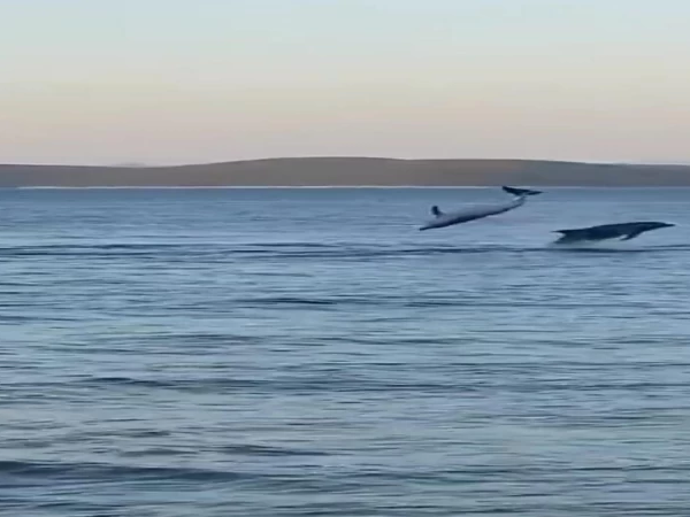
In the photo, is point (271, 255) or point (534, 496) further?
point (271, 255)

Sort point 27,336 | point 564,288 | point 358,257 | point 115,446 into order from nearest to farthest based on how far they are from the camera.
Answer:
point 115,446
point 27,336
point 564,288
point 358,257

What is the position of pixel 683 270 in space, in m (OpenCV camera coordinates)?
(11.28, 0.40, 57.83)

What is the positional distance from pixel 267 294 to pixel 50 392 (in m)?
21.7

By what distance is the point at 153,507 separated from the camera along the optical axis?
16.9 metres

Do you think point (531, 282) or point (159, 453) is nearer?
point (159, 453)

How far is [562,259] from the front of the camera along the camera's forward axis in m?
67.1

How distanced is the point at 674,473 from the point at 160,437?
606cm

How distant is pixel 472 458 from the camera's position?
1914cm

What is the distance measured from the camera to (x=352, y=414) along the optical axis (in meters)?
22.2

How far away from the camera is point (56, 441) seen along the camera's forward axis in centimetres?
2015

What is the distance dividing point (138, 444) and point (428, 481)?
383 centimetres

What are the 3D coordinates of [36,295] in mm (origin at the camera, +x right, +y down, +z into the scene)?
(-7996, 968, 44849)

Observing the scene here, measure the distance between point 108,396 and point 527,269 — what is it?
36.7m

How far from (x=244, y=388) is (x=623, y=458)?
7272 mm

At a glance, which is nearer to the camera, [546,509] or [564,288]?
[546,509]

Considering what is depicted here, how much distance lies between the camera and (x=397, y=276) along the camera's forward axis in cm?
5630

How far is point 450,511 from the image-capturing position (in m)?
16.8

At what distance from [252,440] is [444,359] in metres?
9.23

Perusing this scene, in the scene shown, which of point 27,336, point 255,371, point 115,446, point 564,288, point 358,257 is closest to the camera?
point 115,446

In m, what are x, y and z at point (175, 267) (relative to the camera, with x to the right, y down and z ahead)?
(-6.08, 0.31, 62.08)

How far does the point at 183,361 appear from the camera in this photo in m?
28.6

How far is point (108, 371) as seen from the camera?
88.4 feet
